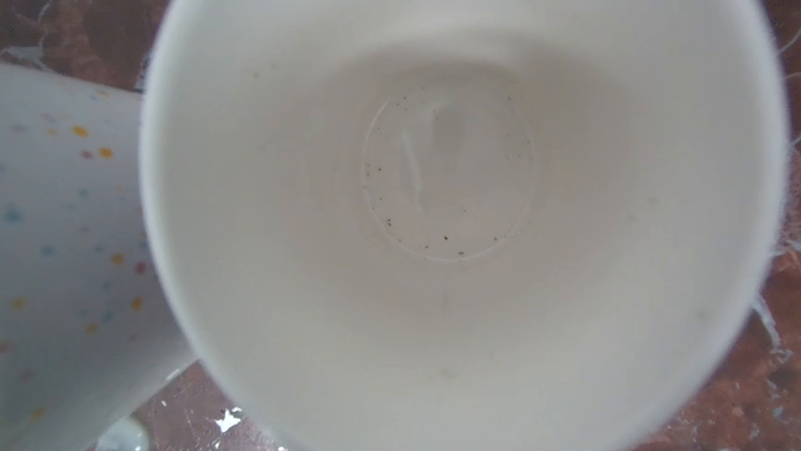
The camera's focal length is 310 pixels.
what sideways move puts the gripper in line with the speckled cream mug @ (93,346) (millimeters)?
left: 60 millimeters
